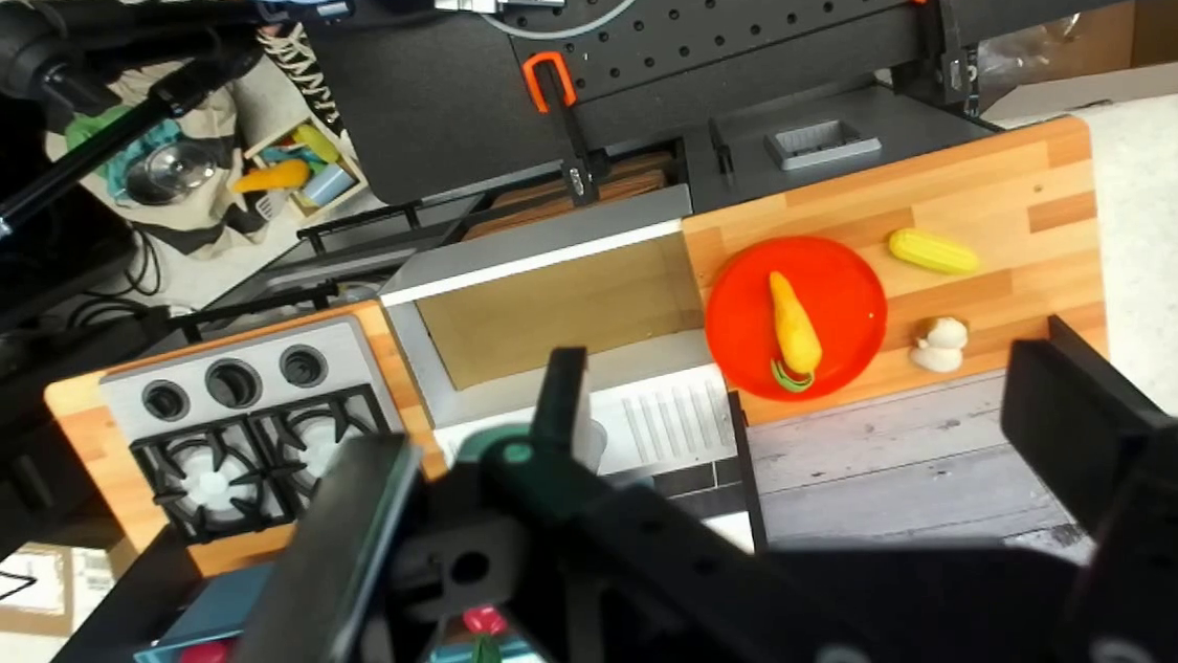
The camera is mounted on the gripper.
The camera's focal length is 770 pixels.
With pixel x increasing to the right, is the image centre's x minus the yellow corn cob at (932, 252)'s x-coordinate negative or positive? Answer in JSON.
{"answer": "negative"}
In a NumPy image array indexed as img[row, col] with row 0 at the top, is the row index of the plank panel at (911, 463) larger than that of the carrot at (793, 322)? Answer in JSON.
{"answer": "yes"}
